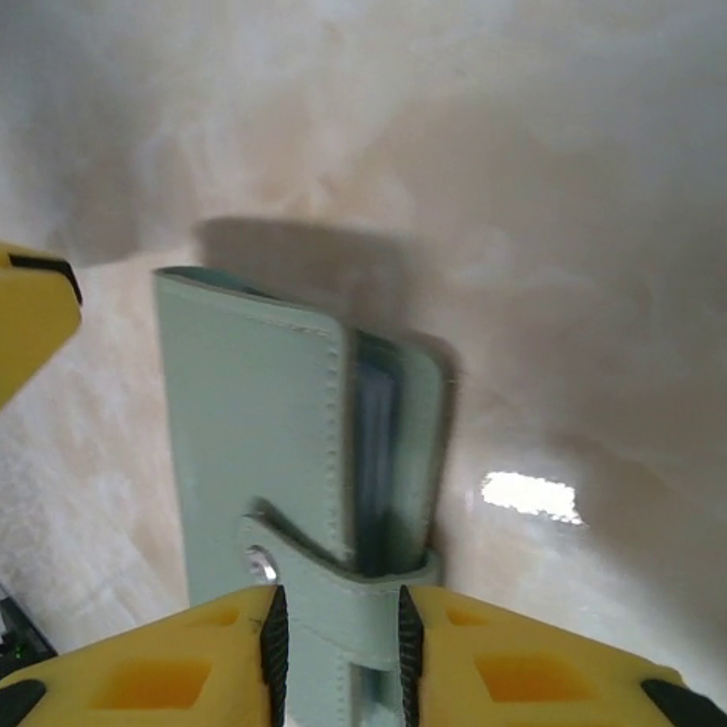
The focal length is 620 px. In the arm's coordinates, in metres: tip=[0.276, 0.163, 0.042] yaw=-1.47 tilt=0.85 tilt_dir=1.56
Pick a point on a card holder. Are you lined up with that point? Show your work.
Card holder: pixel (259, 411)
Going straight down, the gripper lands at: (476, 531)
Gap right in the picture ≈ -0.041 m
Gap up in the picture ≈ 0.016 m
Picture right, in the arm's axes = (cos(yaw), sin(yaw)) = (cos(-1.47), sin(-1.47)) = (0.101, -0.995)
Picture up, in the arm's axes = (-sin(yaw), cos(yaw)) = (0.995, 0.101)
Move = gap right × picture right + gap up × picture up = -0.041 × (0.101, -0.995) + 0.016 × (0.995, 0.101) = (0.012, 0.042) m
Goal = tip + move = (0.276, 0.163) + (0.012, 0.042) = (0.288, 0.205) m
Length of the move = √(0.012² + 0.042²) = 0.044 m
Lined up (within 0.02 m)? 0.044 ≥ 0.02, so no
